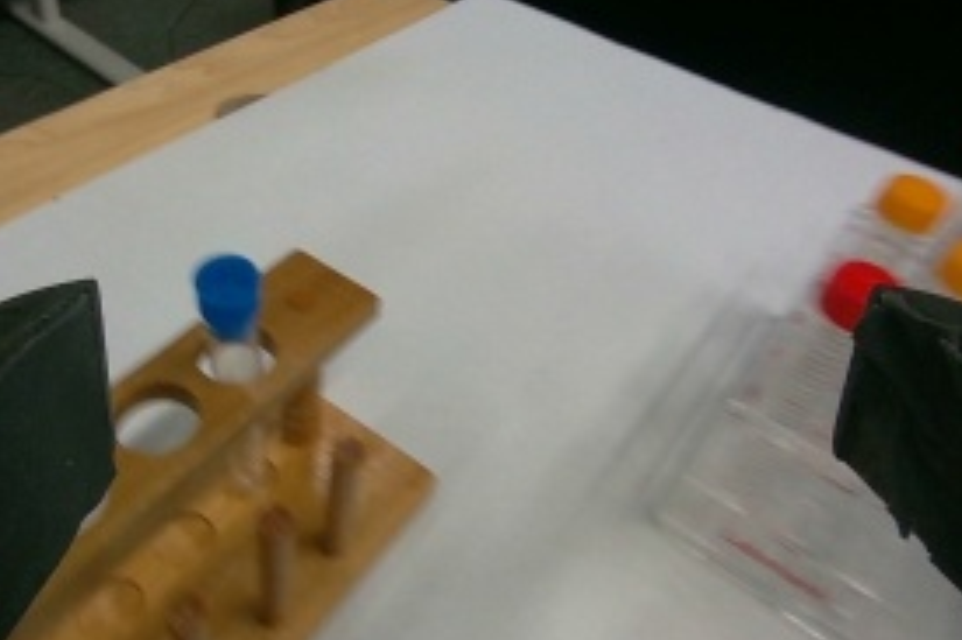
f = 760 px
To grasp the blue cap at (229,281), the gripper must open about 1.4 centimeters.
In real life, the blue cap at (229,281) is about 2.1 centimeters long.
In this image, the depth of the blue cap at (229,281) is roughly 18.7 centimeters.
